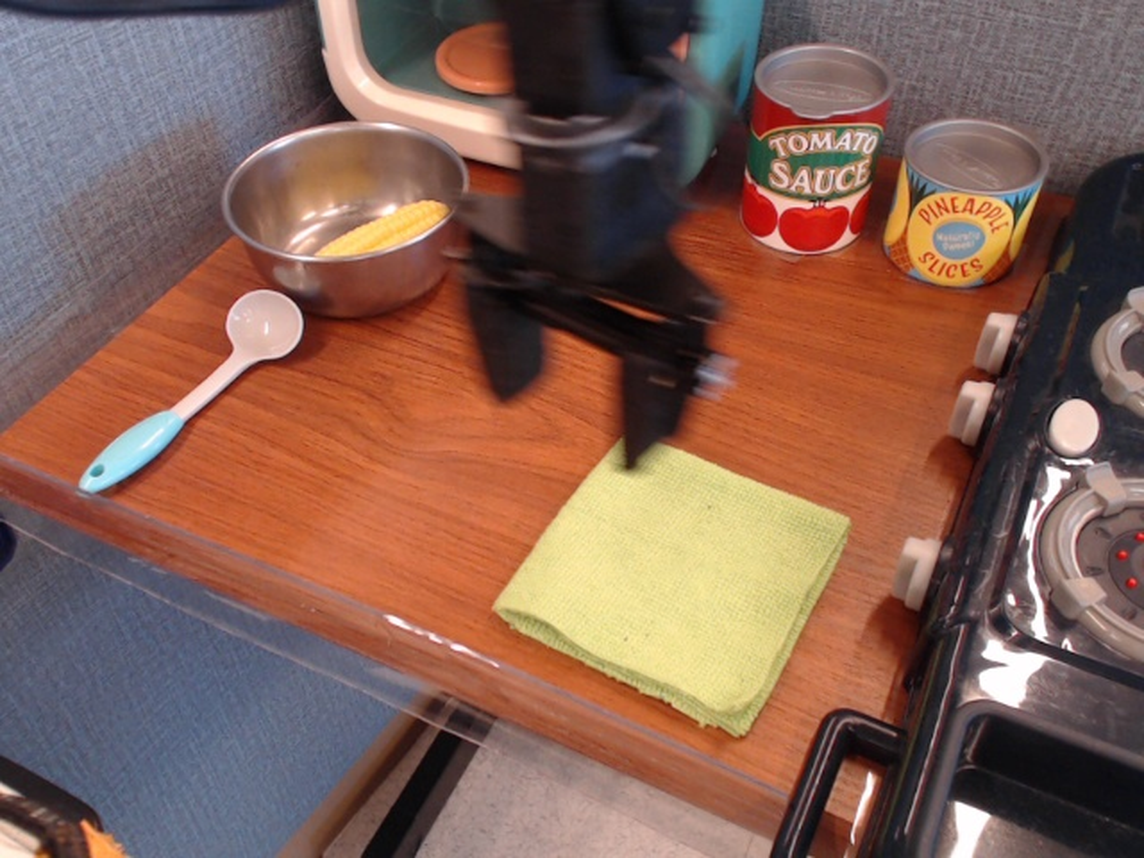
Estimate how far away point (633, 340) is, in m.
0.308
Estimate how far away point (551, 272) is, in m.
0.304
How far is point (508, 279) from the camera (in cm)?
33.4
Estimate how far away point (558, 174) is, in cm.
28.2
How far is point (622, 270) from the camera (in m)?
0.302
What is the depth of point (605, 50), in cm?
26.2
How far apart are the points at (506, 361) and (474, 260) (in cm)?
3.8
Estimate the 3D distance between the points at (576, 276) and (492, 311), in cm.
4.5
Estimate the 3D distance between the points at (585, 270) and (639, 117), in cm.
4.4
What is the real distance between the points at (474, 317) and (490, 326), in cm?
0.6
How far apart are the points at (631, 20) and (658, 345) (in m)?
0.087
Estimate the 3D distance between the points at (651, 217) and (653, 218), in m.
0.001
